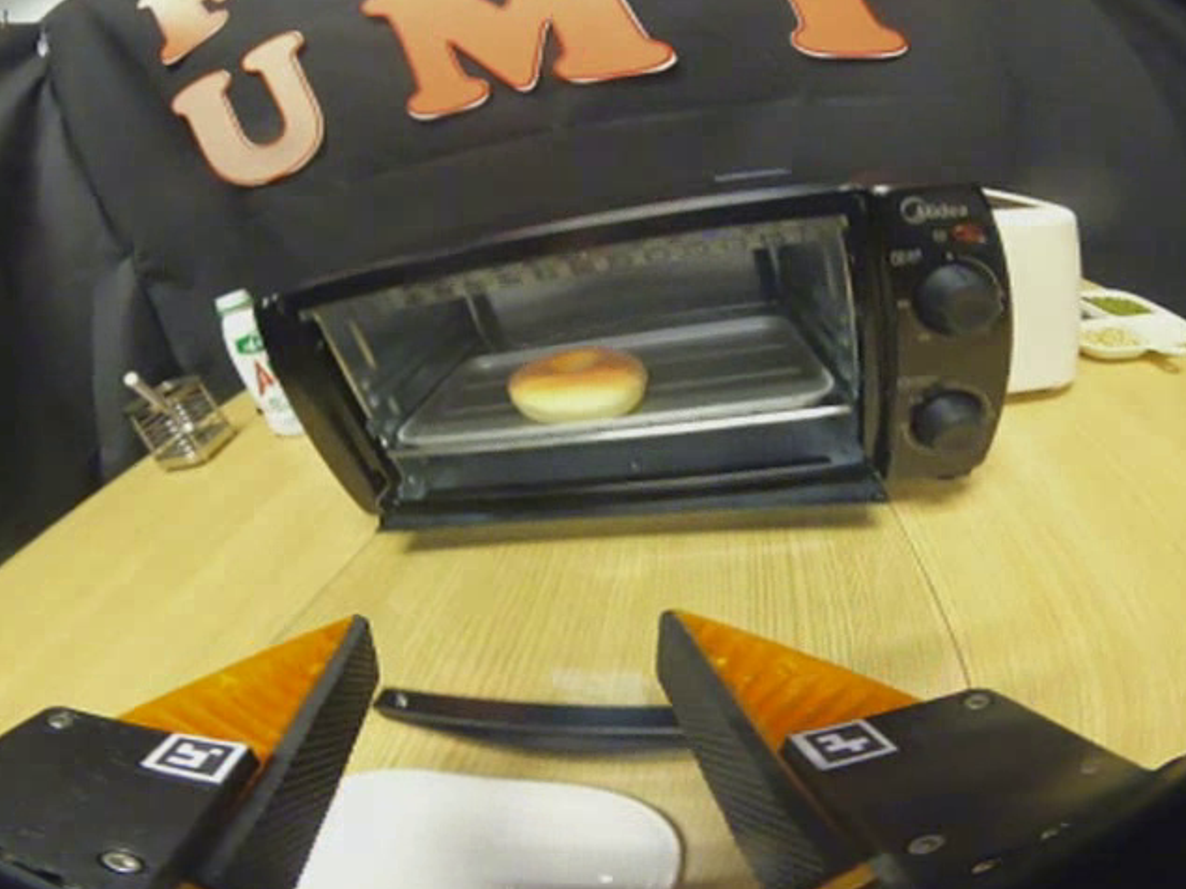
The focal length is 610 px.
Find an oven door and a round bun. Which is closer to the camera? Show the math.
Oven door: pixel (540, 596), depth ≈ 30.7 cm
Round bun: pixel (578, 383), depth ≈ 33.9 cm
Comparison: 30.7 < 33.9
Closer: oven door
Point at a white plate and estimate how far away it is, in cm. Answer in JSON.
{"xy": [484, 861], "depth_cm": 15.9}
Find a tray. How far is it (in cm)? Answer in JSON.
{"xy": [736, 372], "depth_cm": 33.3}
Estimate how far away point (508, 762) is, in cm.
20.8
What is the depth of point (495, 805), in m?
0.185
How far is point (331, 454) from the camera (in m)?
0.360
